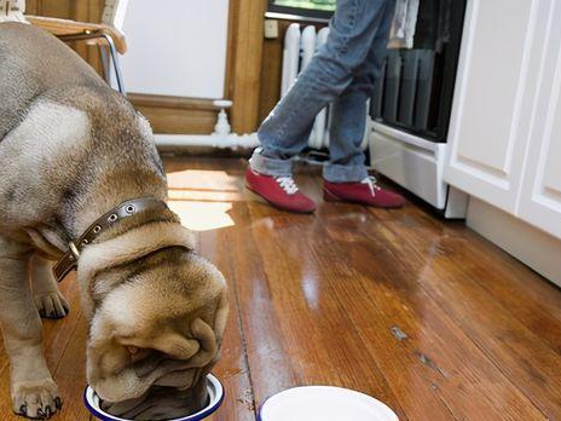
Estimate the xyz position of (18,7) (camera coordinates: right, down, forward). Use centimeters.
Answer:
(-89, -69, 207)

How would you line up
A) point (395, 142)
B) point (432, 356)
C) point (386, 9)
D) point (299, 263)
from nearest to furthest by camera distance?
1. point (432, 356)
2. point (299, 263)
3. point (386, 9)
4. point (395, 142)

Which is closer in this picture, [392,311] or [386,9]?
[392,311]

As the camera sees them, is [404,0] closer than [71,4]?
Yes

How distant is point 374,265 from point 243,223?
1.85 feet

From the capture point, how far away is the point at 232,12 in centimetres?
330

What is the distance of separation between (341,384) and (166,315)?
0.52 metres

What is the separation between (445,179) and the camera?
2296 millimetres

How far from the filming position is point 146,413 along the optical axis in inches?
31.4

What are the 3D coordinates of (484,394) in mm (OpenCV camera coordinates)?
(392, 355, 1139)

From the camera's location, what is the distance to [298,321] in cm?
140

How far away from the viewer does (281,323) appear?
138 centimetres

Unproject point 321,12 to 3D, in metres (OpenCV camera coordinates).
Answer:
(0.24, -1.15, 3.48)

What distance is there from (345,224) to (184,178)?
0.94 m

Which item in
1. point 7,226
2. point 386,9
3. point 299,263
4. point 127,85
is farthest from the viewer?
point 127,85

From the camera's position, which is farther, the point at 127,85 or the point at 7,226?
the point at 127,85

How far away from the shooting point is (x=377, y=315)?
1.47 meters

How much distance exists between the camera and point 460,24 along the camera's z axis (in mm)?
2222

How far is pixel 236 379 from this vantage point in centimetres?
113

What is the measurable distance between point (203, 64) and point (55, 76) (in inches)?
92.3

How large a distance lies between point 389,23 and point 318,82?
0.40 meters

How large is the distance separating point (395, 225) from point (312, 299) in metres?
0.84

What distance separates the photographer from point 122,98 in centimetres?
109
